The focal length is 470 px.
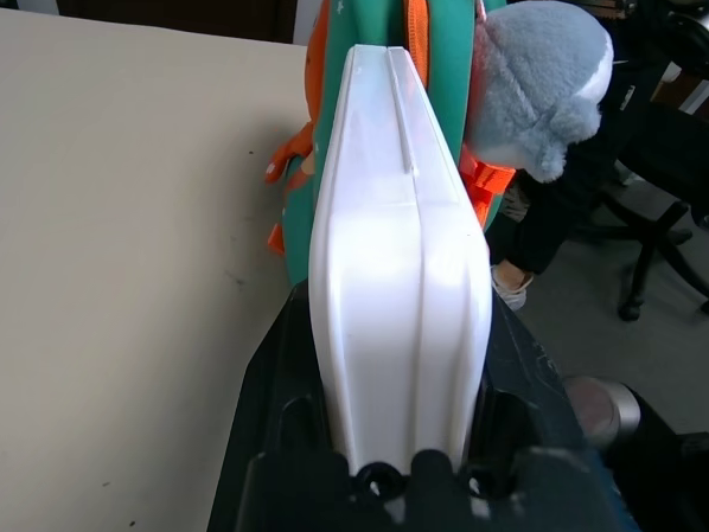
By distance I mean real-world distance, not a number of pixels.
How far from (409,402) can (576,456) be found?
2.6 centimetres

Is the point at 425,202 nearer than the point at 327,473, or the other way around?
the point at 327,473

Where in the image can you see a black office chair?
(651, 217)

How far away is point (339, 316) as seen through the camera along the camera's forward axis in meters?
0.076

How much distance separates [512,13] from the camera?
236mm

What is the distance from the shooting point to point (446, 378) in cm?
7.8

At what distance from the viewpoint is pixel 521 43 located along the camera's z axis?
224mm

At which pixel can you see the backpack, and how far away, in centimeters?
(365, 14), 21.4 centimeters

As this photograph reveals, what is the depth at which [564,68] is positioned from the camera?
0.710 feet

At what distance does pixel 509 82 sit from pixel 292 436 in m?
0.205

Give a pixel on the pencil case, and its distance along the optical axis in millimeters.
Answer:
(402, 251), 77 millimeters

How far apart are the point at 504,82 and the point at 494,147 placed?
0.100ft

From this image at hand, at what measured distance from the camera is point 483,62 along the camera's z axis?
0.232 m

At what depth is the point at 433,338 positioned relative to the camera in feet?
0.253

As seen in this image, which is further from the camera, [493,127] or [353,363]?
[493,127]

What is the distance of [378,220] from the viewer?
0.080m

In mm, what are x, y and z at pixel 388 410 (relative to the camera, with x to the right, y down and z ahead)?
(6, 24, 78)

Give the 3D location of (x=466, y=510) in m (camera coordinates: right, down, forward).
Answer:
(0.013, 0.029, 0.056)

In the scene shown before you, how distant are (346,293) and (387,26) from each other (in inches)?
7.20

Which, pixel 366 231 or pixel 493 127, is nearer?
pixel 366 231
